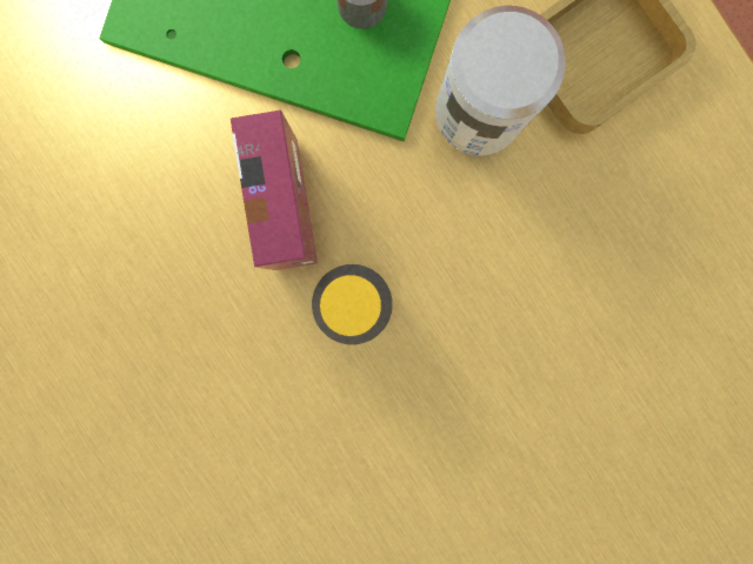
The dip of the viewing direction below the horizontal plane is 90 deg.
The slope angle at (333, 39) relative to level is 0 deg.
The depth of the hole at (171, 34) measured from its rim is 0.4 cm.
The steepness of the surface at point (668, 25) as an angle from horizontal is 89 deg.
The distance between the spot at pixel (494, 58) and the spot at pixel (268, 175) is 12.4 cm.
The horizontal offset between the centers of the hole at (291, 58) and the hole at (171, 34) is 7.2 cm.
